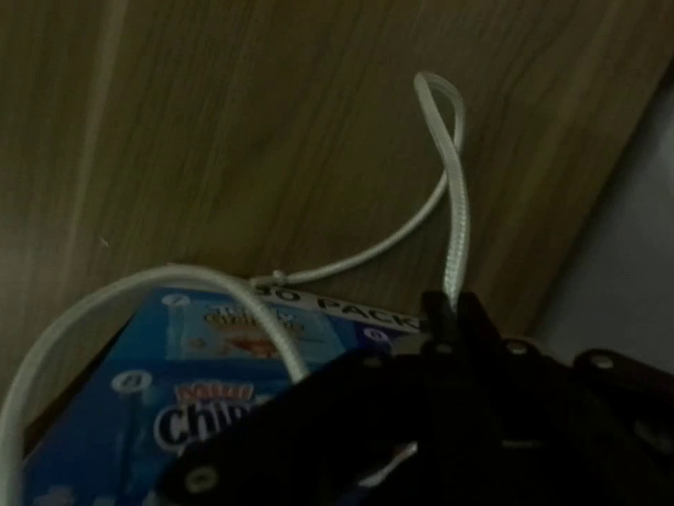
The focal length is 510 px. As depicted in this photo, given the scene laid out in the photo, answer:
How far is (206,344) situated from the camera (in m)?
0.254

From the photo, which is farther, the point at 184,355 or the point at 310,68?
the point at 310,68

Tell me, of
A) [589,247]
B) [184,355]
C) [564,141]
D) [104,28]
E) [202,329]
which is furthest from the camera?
[589,247]

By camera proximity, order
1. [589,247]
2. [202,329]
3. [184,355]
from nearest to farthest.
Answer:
[184,355], [202,329], [589,247]

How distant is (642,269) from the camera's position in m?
0.306

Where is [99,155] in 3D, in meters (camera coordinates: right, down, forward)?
(-0.144, -0.059, 0.319)

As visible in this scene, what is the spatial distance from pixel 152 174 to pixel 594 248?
299 mm

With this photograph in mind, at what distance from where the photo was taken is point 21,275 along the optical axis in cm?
34.4

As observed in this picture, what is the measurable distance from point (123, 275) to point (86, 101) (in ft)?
0.366

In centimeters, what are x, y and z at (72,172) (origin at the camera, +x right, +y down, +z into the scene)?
(-16.1, -4.9, 32.2)

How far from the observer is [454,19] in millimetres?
302

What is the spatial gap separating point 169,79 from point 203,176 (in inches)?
2.34

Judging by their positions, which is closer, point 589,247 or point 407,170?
point 407,170

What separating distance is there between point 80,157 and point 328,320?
180 millimetres

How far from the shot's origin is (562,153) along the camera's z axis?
331 mm

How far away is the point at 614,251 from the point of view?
0.336 metres

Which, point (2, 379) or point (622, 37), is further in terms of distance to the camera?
point (2, 379)

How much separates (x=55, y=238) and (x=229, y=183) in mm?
117

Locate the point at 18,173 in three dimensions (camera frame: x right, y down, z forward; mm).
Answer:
(-193, -48, 321)

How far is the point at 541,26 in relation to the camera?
305 mm

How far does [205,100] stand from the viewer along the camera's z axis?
0.310 meters

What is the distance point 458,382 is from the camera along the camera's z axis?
107mm

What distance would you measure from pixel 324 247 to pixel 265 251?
0.039 m
